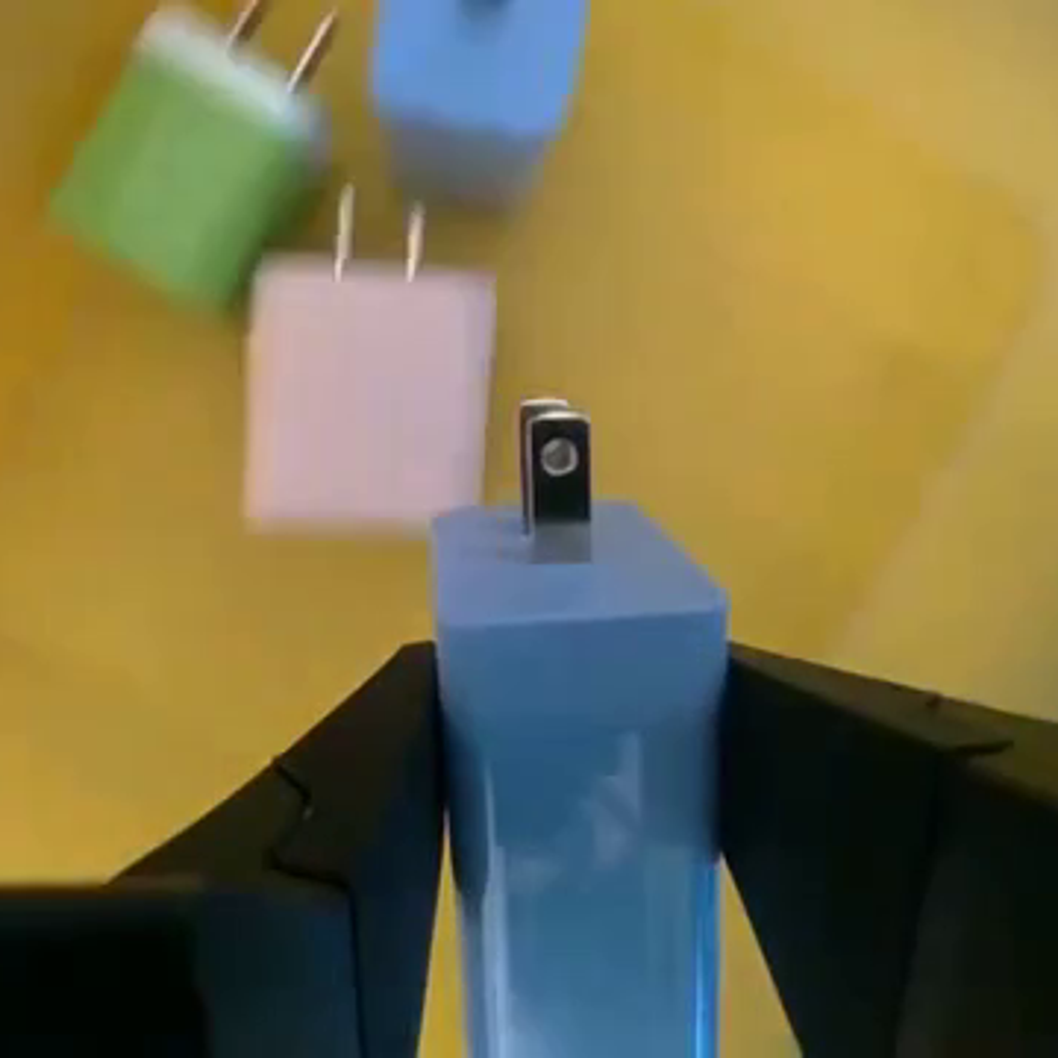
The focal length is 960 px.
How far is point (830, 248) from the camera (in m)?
0.192
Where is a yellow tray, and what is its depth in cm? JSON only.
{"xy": [938, 324], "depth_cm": 19.6}
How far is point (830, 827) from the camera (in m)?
0.072
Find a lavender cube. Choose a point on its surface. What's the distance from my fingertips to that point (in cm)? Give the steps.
Where the fingertips would meet: pixel (584, 690), depth ≈ 10.9 cm
Lavender cube: pixel (580, 692), depth ≈ 8.6 cm
Ahead = object depth - fingertip depth = 8.6 - 10.9 = -2.3 cm
Right of the fingertips ≈ -0.3 cm
Down from the fingertips ≈ -0.4 cm
Total distance = √(ahead² + right² + down²) = √((-2.3)² + (-0.3)² + (-0.4)²) = 2.4 cm
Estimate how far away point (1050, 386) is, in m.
0.198
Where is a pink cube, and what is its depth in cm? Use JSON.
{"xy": [365, 389], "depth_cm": 16.0}
